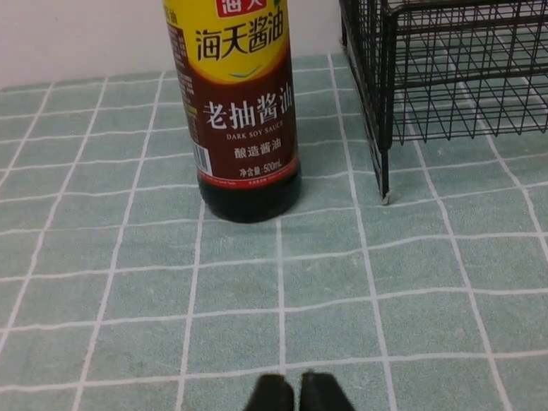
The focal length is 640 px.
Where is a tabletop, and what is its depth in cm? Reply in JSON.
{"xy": [39, 296], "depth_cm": 33.4}
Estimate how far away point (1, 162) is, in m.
0.446
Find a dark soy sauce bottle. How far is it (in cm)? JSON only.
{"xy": [243, 106], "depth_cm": 32.2}
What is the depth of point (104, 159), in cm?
44.0
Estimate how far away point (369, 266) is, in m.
0.335
